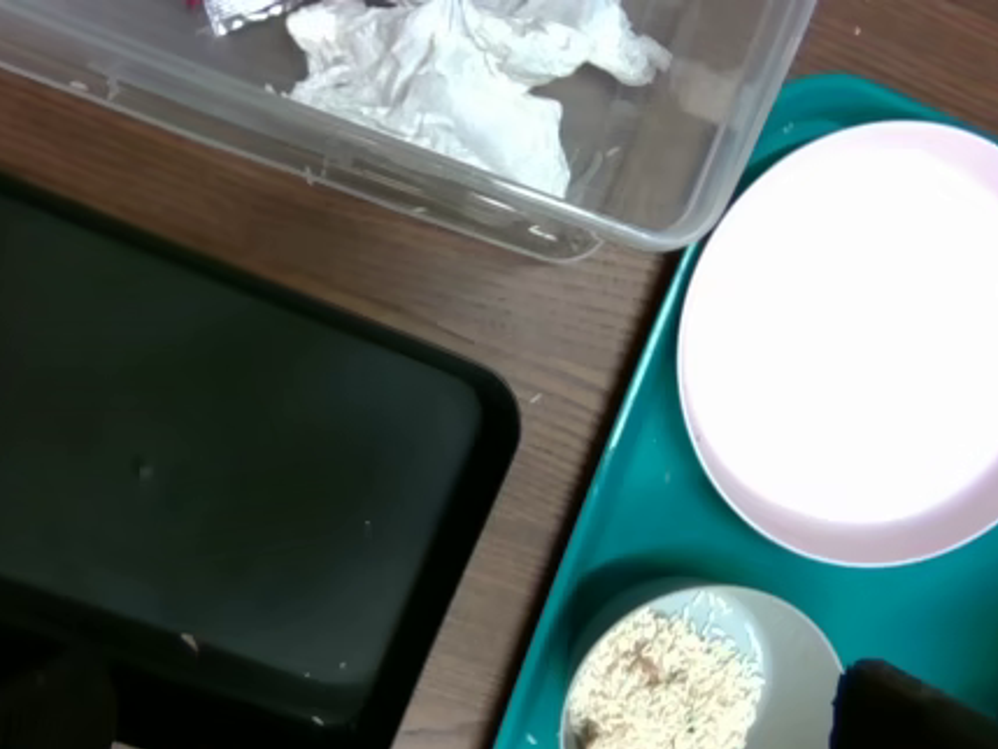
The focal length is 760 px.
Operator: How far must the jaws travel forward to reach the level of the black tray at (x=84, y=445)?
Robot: Ignoring sideways offset, the black tray at (x=84, y=445) is ahead of the fingertips along the gripper's axis by 20.1 centimetres.
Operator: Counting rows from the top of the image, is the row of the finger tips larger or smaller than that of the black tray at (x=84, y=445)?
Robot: The row number is larger for the finger tips.
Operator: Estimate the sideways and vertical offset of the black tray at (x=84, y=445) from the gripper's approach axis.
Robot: To center the black tray at (x=84, y=445) on the tool axis, the gripper moves 16.1 centimetres to the left and 7.3 centimetres down.
